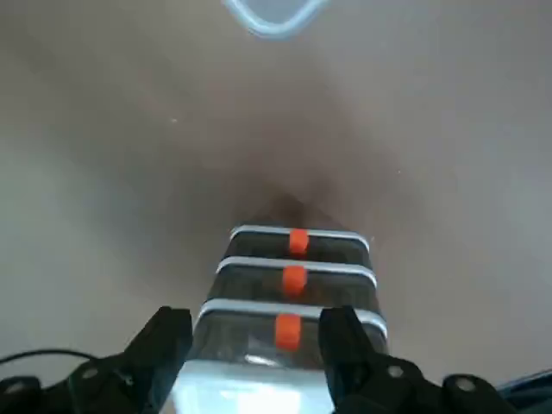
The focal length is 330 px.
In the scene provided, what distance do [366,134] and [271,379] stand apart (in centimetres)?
18.9

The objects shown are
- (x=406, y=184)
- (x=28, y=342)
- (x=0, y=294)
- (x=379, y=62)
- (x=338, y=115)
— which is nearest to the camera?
(x=379, y=62)

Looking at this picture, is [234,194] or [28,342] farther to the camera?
[28,342]

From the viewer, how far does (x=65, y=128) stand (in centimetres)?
29.1

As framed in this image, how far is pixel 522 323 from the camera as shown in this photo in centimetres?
33.9

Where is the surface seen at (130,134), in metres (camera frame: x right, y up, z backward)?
(-0.128, 0.066, -0.287)

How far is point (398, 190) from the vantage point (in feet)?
0.932

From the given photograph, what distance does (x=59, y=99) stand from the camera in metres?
0.279

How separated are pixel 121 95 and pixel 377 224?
24.6 centimetres

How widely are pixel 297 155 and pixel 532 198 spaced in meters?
0.198

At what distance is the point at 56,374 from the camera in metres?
0.491

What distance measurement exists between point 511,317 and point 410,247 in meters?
0.140

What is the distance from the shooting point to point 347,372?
0.100 meters

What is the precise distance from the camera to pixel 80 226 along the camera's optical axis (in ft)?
1.125

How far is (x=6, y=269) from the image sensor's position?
15.21 inches

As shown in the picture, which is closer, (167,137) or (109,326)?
(167,137)

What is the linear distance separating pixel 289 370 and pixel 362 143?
0.177 m

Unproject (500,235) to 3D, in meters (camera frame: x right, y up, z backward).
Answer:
(0.197, -0.022, -0.294)

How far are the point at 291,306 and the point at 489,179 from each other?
192 mm

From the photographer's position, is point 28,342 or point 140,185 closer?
point 140,185

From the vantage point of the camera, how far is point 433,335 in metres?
0.362

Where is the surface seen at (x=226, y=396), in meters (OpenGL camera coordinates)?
(-0.029, -0.105, -0.186)

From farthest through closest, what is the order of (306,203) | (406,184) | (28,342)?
(28,342), (306,203), (406,184)
